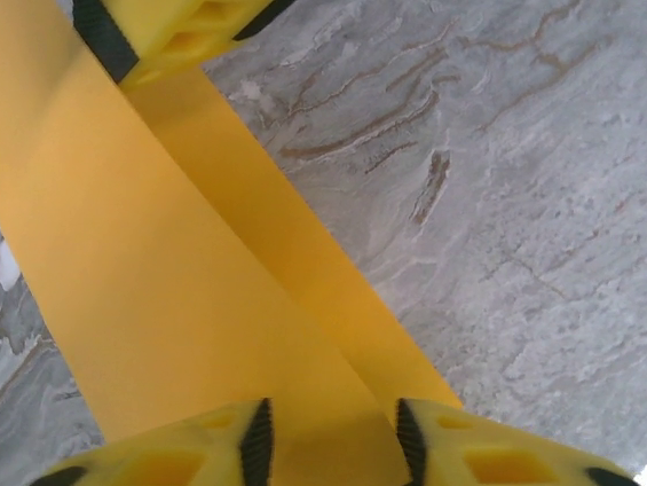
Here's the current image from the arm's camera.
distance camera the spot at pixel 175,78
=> 16.3 cm or so.
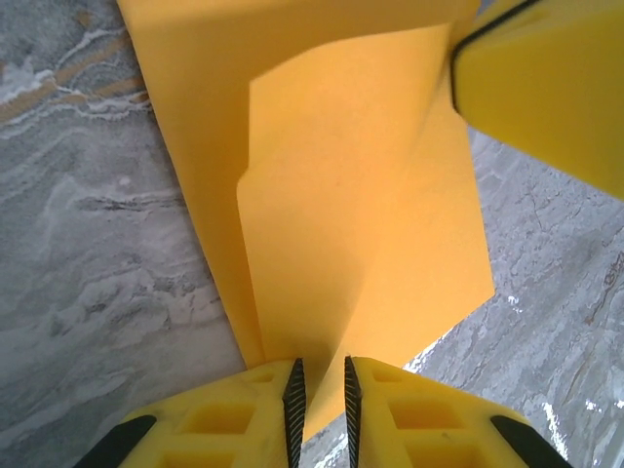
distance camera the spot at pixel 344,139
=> 9.2 cm or so.
